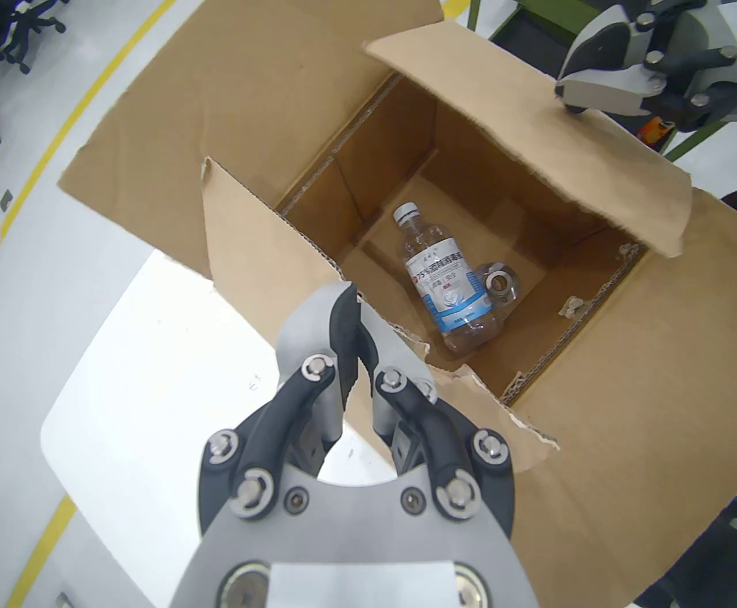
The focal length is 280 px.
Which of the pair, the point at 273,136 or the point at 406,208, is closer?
the point at 273,136

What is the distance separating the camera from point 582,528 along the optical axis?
0.148m

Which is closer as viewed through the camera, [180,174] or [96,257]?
[180,174]

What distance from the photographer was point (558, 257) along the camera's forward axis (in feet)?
1.070

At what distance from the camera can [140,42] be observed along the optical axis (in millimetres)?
1348

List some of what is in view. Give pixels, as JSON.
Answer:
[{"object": "clear bottle", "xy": [447, 282]}, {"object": "small metal ring", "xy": [499, 282]}]

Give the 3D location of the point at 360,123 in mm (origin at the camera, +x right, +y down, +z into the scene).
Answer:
(2, -160, 235)

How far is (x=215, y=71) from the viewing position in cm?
17.7

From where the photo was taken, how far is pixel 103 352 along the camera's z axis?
0.436m

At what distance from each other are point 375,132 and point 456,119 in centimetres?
10.2

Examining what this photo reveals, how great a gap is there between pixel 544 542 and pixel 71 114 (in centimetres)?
245.9

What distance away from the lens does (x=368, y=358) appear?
10.7cm

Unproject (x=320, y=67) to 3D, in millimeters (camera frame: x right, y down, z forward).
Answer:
(-30, -185, 204)

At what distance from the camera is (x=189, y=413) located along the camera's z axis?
40.5 cm

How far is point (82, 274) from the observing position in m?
1.239

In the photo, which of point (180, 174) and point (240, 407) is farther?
point (240, 407)

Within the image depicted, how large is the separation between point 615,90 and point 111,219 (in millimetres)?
331

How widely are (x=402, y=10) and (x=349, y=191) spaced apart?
0.502 ft
